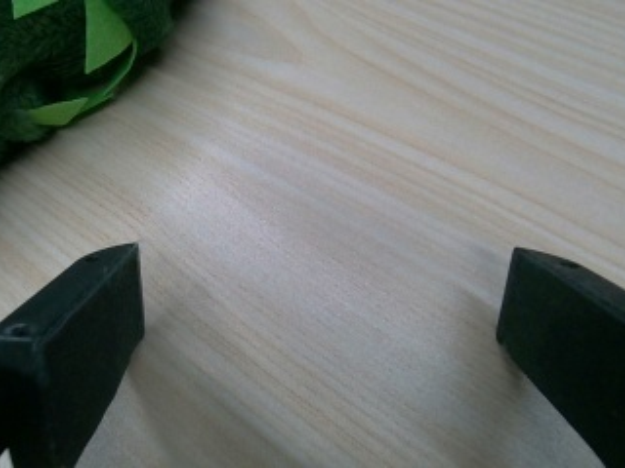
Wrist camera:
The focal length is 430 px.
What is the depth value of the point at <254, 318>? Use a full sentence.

The camera sees the point at <254, 318> at a depth of 4.1 inches.

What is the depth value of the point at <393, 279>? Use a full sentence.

The camera sees the point at <393, 279> at a depth of 4.4 inches.

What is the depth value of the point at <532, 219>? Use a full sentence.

The camera sees the point at <532, 219> at a depth of 4.8 inches.

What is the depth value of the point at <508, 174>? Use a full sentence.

The camera sees the point at <508, 174> at a depth of 5.1 inches.

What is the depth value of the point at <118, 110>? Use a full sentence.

The camera sees the point at <118, 110> at a depth of 5.2 inches.

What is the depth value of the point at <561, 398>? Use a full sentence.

The camera sees the point at <561, 398> at a depth of 2.9 inches.

